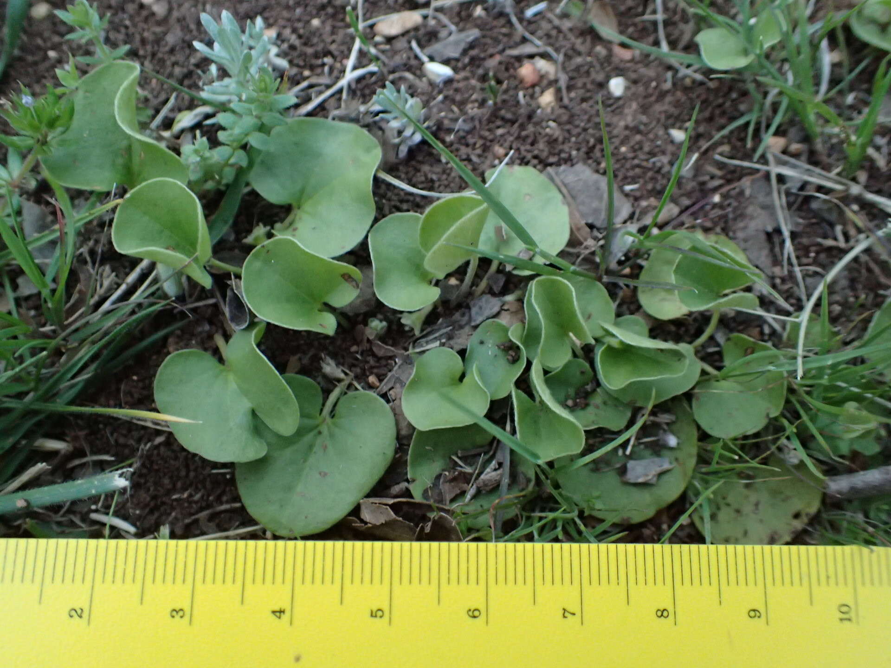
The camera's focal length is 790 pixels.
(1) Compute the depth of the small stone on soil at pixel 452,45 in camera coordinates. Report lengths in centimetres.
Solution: 9 centimetres.
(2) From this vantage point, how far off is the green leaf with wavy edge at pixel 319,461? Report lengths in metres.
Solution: 0.08 metres.
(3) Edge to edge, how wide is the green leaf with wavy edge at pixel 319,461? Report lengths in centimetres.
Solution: 2 centimetres.
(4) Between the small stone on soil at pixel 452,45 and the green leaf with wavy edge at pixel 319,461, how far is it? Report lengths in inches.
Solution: 2 inches.
